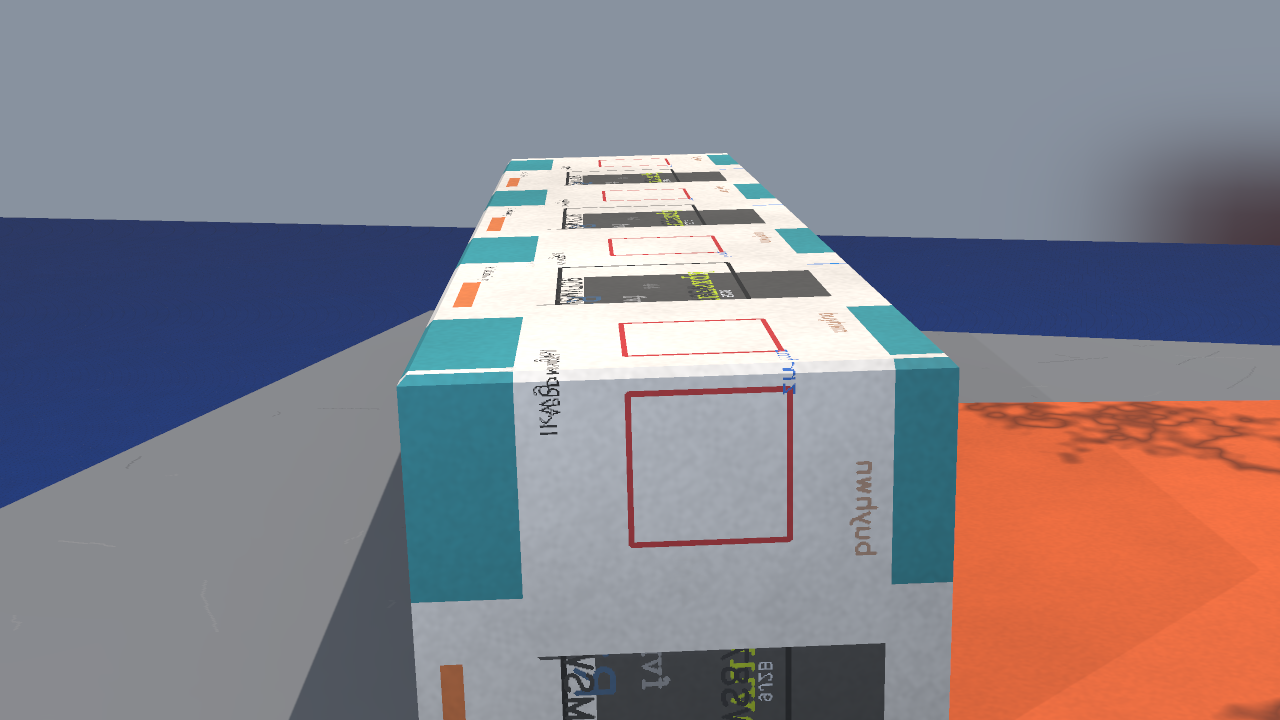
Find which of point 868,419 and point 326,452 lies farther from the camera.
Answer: Of point 868,419 and point 326,452, the more remote from the camera is point 326,452.
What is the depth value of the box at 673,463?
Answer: The depth at the box at 673,463 is 12.2 cm.
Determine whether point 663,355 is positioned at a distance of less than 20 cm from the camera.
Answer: Yes.
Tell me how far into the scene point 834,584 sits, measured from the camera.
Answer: Looking through the camera, point 834,584 is about 12.5 cm away.
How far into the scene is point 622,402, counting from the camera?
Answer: The z-distance from the camera to point 622,402 is 12.0 cm.
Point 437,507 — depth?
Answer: From where the picture was taken, point 437,507 is about 12.2 cm away.
